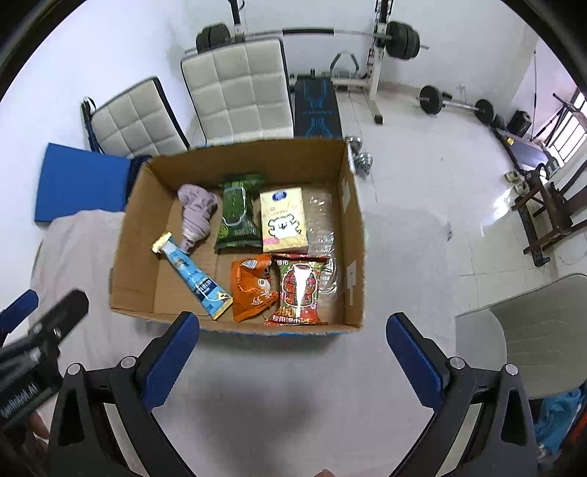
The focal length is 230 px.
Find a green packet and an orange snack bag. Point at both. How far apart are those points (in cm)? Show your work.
Green packet: pixel (239, 230), depth ≈ 32.5 cm
Orange snack bag: pixel (253, 295), depth ≈ 28.4 cm
Offset across the image ≈ 9.1 cm
Depth offset = 32.5 - 28.4 = 4.1 cm
Distance = √(offset across the image² + depth offset²) = √(9.1² + 4.1²) = 10.0 cm
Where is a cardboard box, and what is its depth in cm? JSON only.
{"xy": [147, 288], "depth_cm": 31.3}
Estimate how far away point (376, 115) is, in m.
1.394
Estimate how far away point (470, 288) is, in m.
0.947
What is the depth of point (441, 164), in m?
1.246
